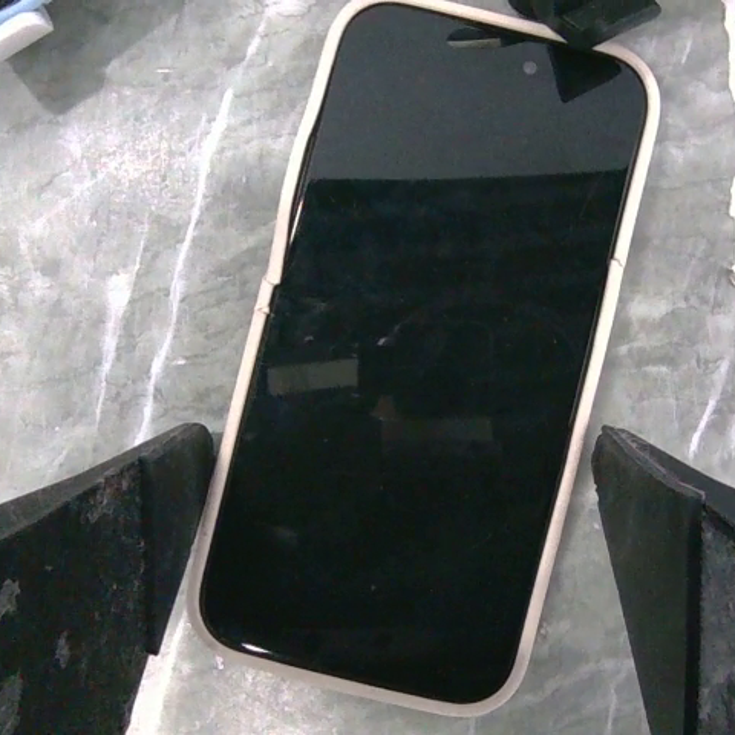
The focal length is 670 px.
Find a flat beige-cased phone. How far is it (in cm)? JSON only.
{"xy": [423, 352], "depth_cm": 15.1}
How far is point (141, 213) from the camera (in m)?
0.155
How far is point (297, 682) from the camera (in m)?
0.154
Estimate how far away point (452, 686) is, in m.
0.150
